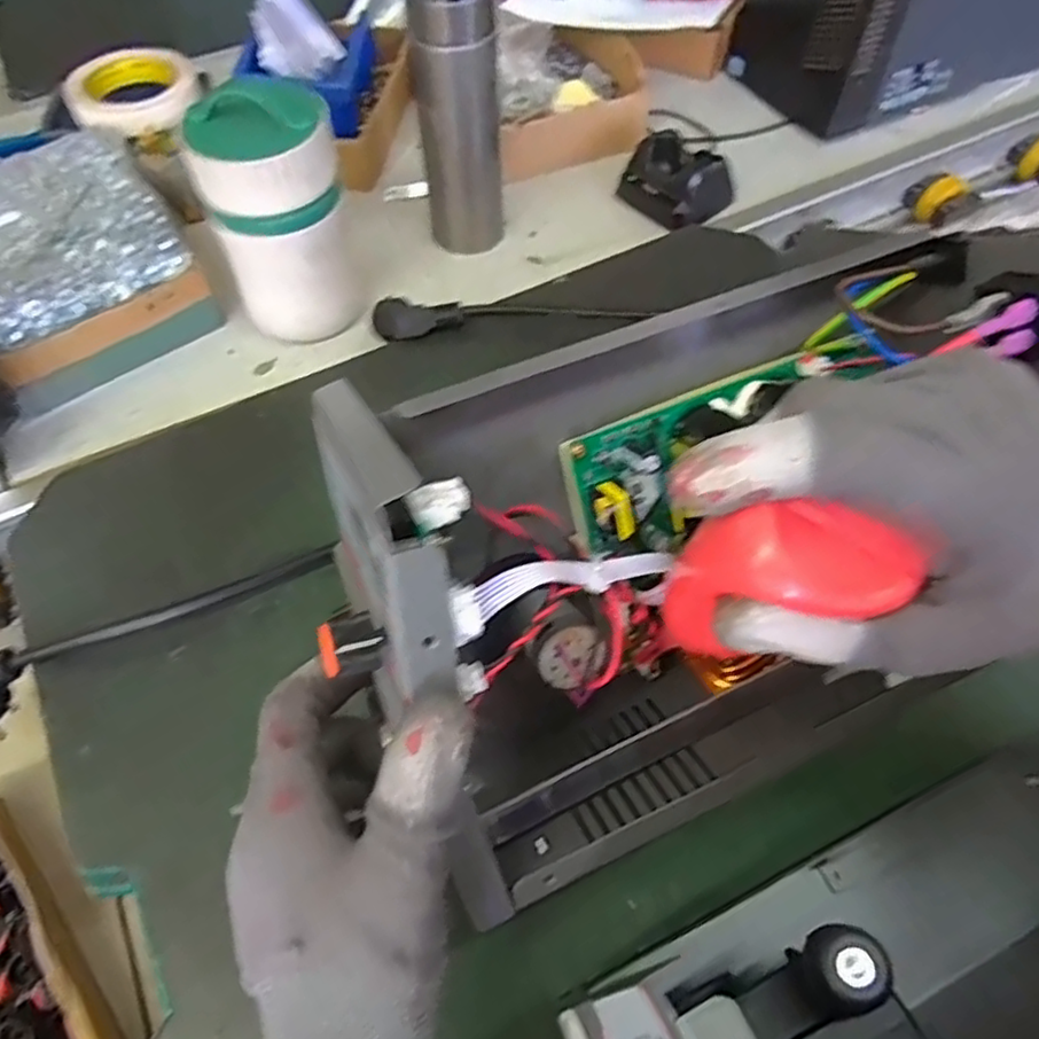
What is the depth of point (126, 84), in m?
0.642
